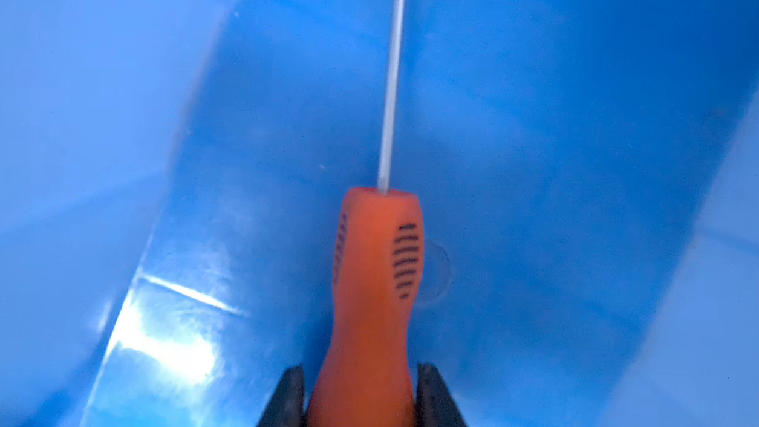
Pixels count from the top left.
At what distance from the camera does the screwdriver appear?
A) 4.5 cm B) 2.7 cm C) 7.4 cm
C) 7.4 cm

